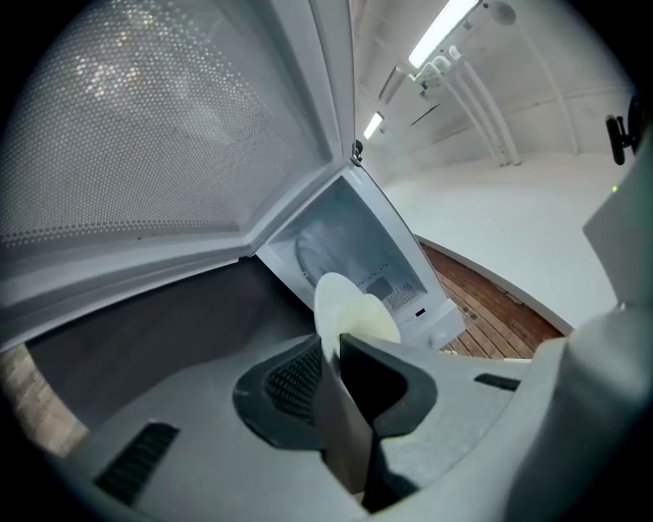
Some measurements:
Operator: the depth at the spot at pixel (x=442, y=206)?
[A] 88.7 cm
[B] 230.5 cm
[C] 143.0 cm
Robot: [C] 143.0 cm
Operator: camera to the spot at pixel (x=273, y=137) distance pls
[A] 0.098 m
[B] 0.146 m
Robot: [A] 0.098 m
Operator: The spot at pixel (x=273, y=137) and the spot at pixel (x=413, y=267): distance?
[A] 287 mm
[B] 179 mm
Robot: [A] 287 mm
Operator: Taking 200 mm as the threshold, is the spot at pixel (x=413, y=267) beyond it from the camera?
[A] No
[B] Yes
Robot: [B] Yes
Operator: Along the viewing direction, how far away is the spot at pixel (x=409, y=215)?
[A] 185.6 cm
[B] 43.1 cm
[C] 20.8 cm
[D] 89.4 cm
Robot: [A] 185.6 cm
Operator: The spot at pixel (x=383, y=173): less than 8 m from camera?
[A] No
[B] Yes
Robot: [B] Yes
